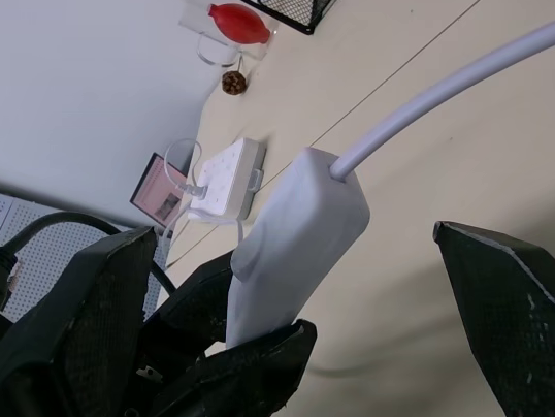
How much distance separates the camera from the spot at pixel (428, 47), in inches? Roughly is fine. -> 9 in
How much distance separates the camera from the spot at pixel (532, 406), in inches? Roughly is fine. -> 3 in
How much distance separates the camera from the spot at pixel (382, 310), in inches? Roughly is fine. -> 8 in
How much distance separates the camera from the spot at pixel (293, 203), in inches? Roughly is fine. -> 3 in
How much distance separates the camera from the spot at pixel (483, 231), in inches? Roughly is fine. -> 4 in
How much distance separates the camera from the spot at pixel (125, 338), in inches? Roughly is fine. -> 3 in
